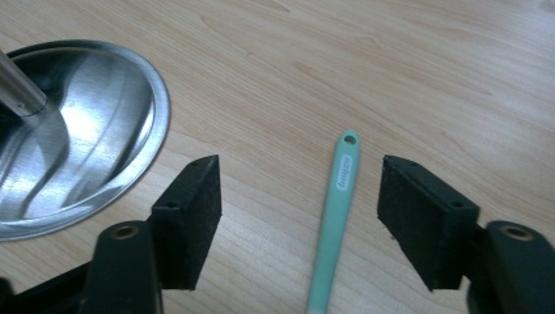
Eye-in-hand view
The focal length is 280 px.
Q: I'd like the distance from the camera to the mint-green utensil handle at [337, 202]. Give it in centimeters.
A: ~16.3 centimeters
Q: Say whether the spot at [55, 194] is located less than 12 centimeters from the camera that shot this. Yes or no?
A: No
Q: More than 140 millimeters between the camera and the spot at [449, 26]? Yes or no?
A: Yes
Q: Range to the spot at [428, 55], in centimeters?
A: ~23.4 centimeters
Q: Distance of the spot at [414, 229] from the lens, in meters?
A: ~0.081 meters
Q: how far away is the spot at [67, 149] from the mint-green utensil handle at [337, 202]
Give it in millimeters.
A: ~163 millimeters
